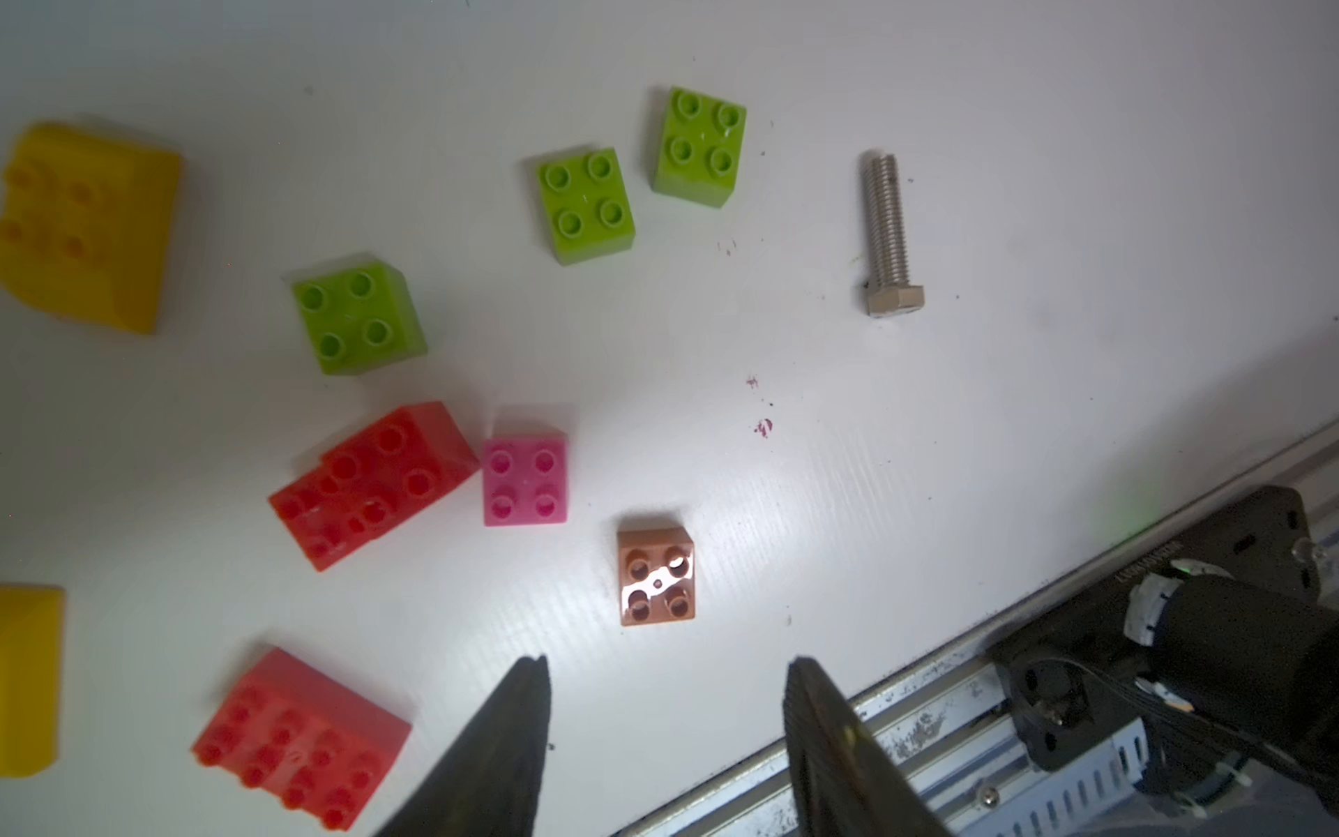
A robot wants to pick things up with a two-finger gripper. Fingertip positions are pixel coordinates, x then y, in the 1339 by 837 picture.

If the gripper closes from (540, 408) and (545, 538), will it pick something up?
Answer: Yes

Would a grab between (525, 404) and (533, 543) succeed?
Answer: Yes

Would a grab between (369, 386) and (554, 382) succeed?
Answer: No

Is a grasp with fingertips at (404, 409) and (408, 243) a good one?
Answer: No

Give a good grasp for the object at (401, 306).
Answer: [[295, 345], [442, 302]]

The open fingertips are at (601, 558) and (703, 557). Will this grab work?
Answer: Yes

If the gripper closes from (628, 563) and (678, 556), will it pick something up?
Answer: No

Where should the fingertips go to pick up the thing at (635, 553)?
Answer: [[591, 575], [711, 566]]

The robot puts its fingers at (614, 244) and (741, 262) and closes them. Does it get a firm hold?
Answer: No

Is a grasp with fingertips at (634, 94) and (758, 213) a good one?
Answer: Yes

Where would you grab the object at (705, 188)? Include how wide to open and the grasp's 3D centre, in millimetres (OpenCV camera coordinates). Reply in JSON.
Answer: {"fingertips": [[630, 139], [756, 174]], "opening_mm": 54, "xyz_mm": [11, -100, 192]}

